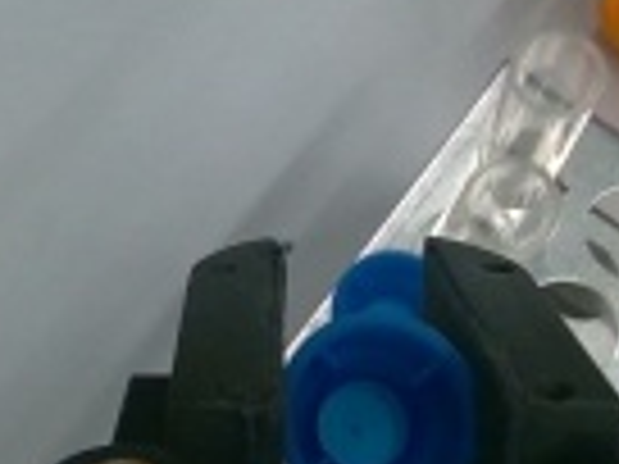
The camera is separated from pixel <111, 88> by 271mm.
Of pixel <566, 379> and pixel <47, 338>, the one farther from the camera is pixel <47, 338>.
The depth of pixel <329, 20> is 284mm.
